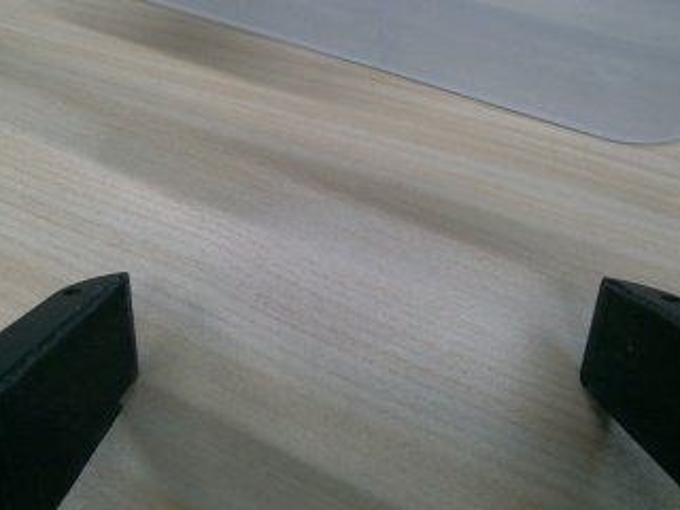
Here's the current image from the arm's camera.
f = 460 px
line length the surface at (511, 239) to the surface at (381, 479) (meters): 0.064
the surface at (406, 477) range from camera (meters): 0.092
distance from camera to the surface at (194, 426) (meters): 0.094
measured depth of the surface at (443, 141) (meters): 0.129
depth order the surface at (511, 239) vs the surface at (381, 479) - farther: surface at (511, 239)
